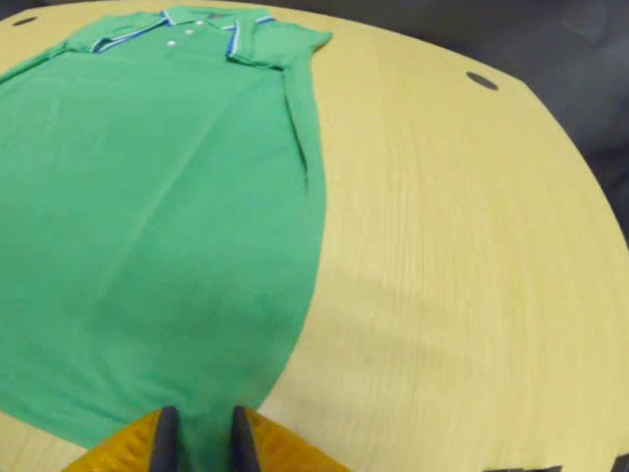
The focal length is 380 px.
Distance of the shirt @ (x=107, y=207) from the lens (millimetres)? Maybe 185 mm.
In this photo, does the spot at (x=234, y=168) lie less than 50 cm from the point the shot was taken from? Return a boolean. True
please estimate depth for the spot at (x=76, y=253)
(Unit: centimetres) Around 16 cm.
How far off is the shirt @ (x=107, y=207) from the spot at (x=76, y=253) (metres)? ~0.04 m
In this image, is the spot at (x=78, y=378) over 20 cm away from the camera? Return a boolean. False
